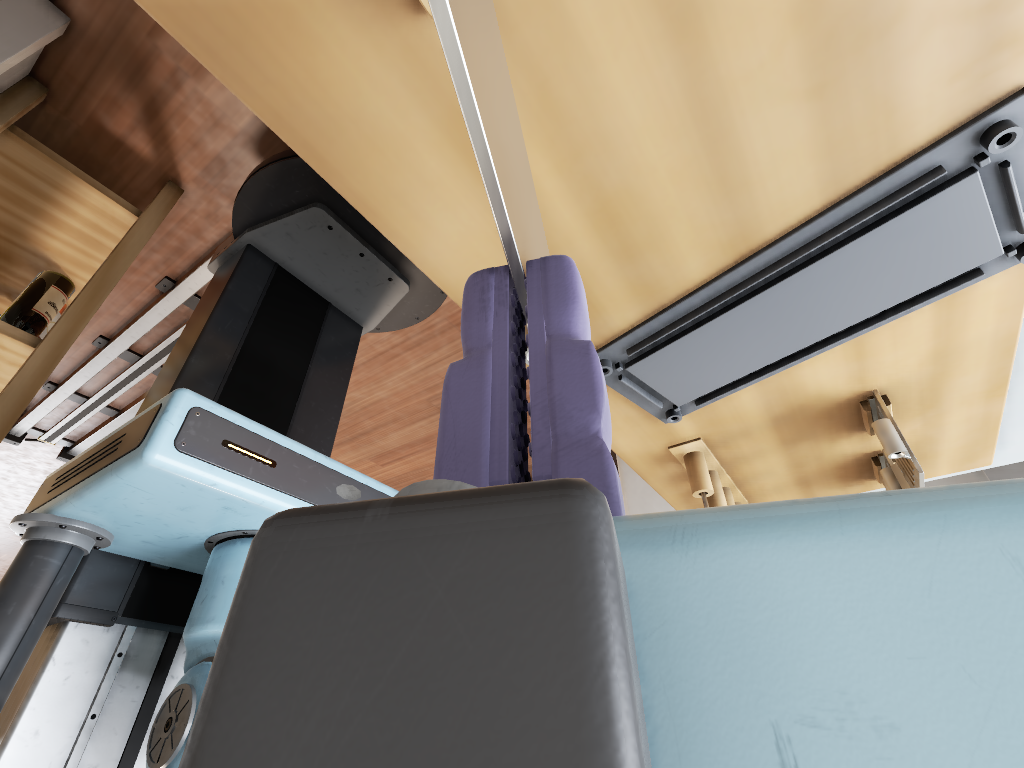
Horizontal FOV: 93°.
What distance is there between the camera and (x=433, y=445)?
82.13 inches

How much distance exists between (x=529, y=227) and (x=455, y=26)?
0.196ft

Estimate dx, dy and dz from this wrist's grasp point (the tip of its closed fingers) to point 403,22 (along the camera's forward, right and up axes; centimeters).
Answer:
(6.5, -4.3, 11.3)

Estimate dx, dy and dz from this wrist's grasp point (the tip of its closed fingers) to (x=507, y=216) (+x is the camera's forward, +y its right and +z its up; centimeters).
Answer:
(-2.0, -0.3, 1.1)

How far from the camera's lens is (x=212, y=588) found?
1.674ft

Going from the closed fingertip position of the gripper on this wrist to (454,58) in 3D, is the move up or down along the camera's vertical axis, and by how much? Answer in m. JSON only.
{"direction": "up", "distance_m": 0.029}

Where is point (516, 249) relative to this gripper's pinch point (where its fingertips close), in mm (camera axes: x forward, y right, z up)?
(-14, -1, 6)

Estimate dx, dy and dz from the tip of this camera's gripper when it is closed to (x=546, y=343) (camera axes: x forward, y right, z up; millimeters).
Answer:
(-23, 5, -15)

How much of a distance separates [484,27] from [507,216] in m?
0.044

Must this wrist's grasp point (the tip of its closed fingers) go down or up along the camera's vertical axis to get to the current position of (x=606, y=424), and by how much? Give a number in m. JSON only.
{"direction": "down", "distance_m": 0.030}

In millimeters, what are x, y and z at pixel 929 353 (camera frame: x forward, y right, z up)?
(334, 288, 21)

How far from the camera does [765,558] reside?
0.050 metres

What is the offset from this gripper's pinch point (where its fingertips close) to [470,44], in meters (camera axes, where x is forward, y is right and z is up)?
(-0.033, -0.009, 0.036)

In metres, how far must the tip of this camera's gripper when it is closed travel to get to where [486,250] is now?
0.157

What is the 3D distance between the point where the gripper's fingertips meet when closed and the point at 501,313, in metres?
0.018

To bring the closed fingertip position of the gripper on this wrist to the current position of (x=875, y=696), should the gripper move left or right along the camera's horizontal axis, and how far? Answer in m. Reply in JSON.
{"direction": "right", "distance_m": 0.029}

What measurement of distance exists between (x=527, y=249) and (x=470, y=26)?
46 millimetres

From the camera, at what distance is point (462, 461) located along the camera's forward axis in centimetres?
8.1

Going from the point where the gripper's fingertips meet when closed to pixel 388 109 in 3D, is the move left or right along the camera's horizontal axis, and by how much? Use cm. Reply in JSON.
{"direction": "left", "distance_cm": 5.5}

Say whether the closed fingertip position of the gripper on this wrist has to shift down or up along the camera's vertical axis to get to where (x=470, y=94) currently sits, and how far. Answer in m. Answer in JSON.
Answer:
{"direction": "up", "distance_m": 0.025}
